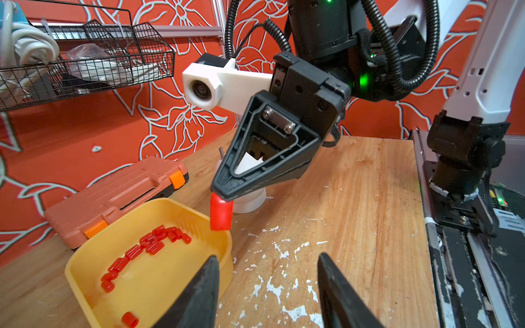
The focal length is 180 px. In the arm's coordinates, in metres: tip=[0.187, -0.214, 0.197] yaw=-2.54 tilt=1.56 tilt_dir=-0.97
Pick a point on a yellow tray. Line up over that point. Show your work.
Yellow tray: at (77, 268)
Where the gripper would land: below the image
Offset right in the image ≈ -0.315 m
Offset up in the image ≈ 0.118 m
Image right, in the arm's axes = (cos(yaw), sin(yaw)) = (cos(-2.54), sin(-2.54)) = (-0.824, -0.566)
Image up, in the arm's axes = (-sin(yaw), cos(yaw)) = (0.566, -0.824)
Move = offset right × image right + offset up × image up = -0.315 × (-0.824, -0.566) + 0.118 × (0.566, -0.824) = (0.326, 0.081) m
New position = tip + move = (0.187, -0.214) + (0.326, 0.081) = (0.513, -0.133) m
Length of the move = √(0.326² + 0.081²) = 0.336 m
Lined up already (within 0.02 m)? 0.336 ≥ 0.02, so no
